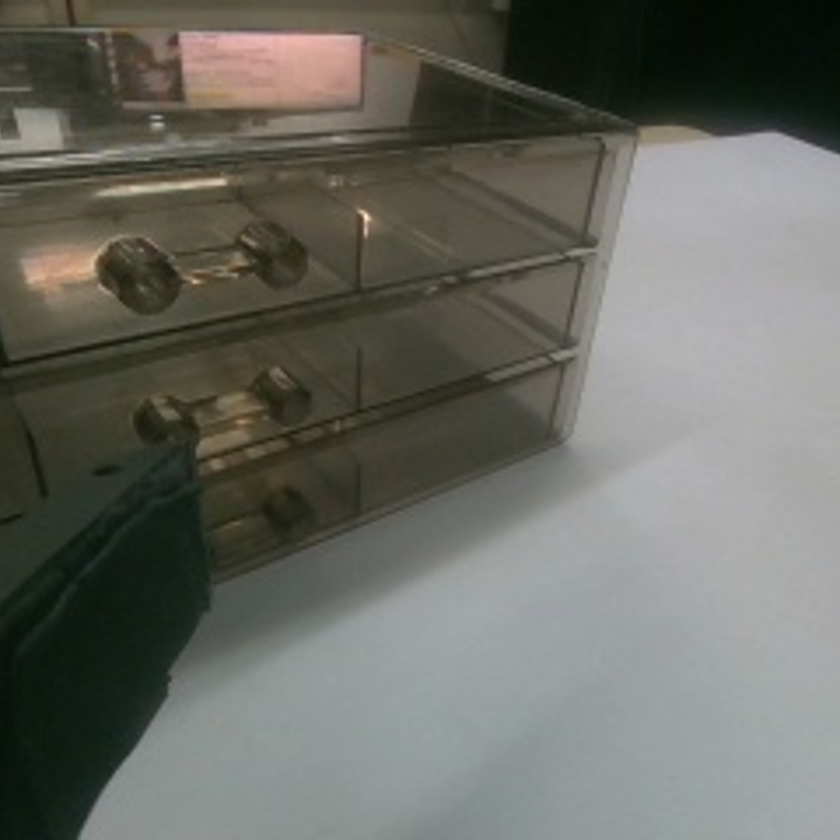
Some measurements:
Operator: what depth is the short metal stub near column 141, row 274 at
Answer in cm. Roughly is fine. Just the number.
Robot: 13
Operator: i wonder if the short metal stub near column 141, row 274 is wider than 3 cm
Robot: No.
